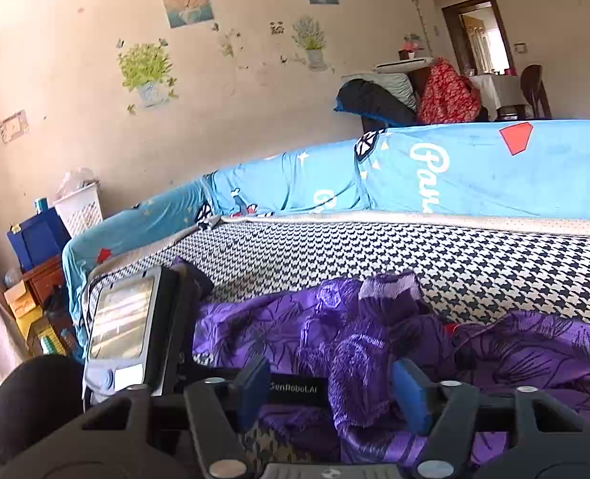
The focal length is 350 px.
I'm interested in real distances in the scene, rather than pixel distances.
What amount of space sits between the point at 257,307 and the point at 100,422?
366 millimetres

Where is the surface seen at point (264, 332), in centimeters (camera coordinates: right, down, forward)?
(-3.3, 9.8, 36.7)

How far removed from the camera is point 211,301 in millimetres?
613

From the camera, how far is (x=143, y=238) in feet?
3.645

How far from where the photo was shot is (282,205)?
987 mm

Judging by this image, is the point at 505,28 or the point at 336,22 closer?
the point at 336,22

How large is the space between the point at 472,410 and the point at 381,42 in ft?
10.820

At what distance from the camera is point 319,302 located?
0.384m

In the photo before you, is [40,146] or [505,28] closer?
[40,146]

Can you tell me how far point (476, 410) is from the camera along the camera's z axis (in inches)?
2.69

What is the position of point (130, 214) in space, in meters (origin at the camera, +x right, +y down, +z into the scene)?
(-0.547, -0.096, 1.091)

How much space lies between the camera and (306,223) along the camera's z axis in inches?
34.12

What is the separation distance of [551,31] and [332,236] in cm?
432.9

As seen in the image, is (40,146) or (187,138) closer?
(40,146)

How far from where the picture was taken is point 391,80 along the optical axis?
206.8 cm

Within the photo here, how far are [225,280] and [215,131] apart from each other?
5.321 ft

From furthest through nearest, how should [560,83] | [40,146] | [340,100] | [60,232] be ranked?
[560,83]
[340,100]
[40,146]
[60,232]

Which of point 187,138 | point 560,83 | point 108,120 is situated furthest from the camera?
point 560,83

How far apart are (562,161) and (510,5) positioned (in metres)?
4.438

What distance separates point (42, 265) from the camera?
1.258 m

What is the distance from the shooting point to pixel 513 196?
1.659 ft

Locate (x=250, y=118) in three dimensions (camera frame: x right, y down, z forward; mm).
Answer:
(-297, -786, 2191)

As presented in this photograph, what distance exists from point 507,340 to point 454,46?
16.111ft
